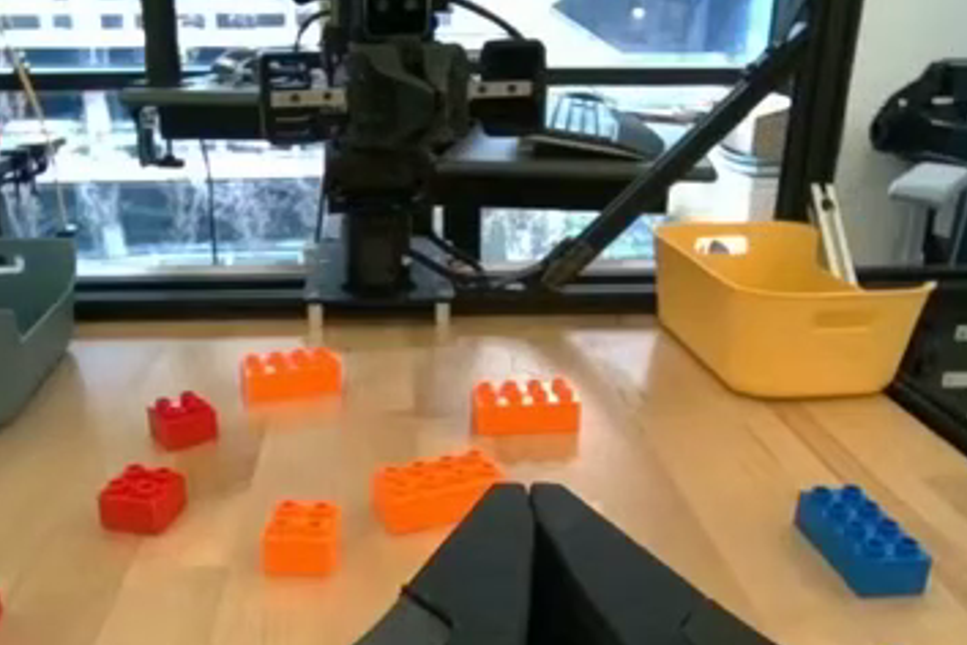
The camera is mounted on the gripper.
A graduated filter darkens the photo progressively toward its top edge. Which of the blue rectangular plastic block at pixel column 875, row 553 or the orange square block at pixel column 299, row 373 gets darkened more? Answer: the orange square block
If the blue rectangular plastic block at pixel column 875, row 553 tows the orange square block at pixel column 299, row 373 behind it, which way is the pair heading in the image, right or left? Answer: right
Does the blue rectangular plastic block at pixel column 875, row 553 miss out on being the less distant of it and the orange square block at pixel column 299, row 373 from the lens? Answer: no
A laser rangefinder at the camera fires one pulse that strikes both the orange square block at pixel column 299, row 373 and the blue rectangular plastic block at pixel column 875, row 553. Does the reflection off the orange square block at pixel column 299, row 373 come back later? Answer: yes
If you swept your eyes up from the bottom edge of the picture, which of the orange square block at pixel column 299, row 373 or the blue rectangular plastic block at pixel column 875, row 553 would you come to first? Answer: the blue rectangular plastic block
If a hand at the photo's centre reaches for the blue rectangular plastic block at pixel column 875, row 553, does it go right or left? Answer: right
